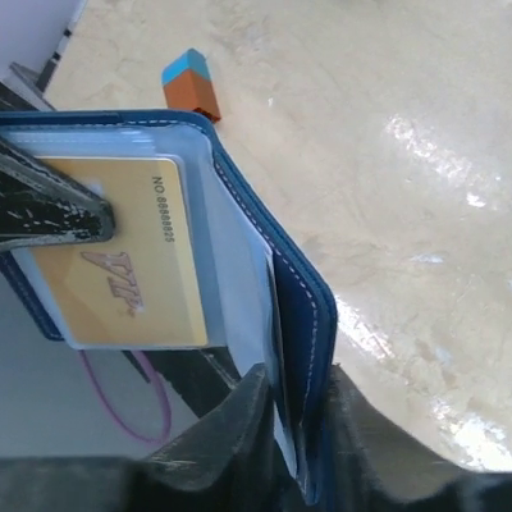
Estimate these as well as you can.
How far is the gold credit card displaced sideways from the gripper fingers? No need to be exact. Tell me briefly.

I'd say 62 millimeters to the left.

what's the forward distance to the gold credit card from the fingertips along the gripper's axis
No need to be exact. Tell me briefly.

Around 37 millimeters forward.

